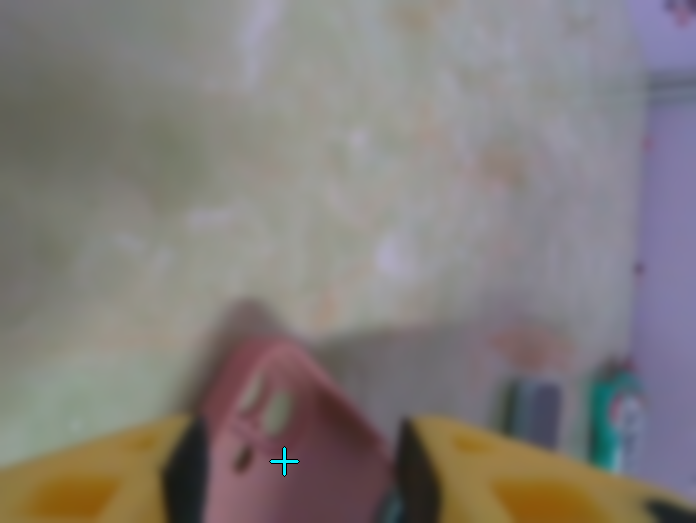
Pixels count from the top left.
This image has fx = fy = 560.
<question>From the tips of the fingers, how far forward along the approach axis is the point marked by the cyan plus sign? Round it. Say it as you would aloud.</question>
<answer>Four centimetres.</answer>
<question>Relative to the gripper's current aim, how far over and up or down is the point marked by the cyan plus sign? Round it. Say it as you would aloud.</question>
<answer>Left one centimetre; down seven centimetres.</answer>
